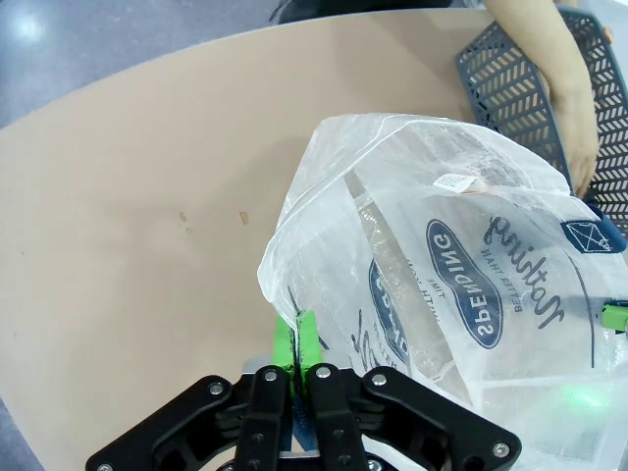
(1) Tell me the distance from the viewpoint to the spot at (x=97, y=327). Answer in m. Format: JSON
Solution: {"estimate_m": 0.31}
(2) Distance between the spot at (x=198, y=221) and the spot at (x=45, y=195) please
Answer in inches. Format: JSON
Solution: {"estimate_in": 7}
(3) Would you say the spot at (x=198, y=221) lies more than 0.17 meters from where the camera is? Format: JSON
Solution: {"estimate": true}
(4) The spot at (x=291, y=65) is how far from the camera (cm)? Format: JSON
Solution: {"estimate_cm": 34}
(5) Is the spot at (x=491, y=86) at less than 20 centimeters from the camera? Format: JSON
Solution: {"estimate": false}
